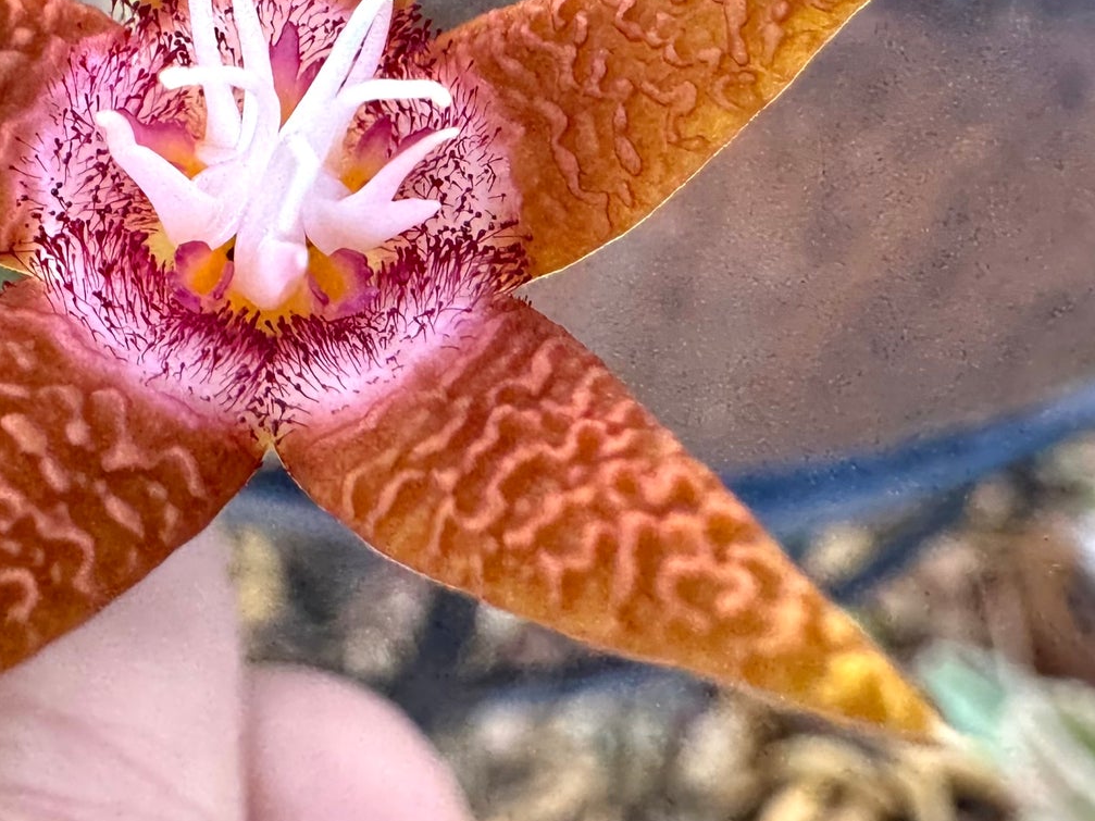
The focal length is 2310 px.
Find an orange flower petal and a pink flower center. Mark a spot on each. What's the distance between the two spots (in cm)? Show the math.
Orange flower petal: at (586, 522), depth ≈ 6.9 cm
Pink flower center: at (269, 193), depth ≈ 7.7 cm
Gap across the image ≈ 1.3 cm
Depth gap = 7.7 - 6.9 = 0.8 cm
Distance = √(gap across the image² + depth gap²) = √(1.3² + 0.8²) = 1.5 cm
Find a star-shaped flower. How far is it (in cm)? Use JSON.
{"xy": [269, 233], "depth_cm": 7.7}
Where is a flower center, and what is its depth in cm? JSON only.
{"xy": [274, 144], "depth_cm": 7.6}
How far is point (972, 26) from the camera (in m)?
0.098
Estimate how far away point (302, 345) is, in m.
0.078
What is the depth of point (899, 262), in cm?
10.0
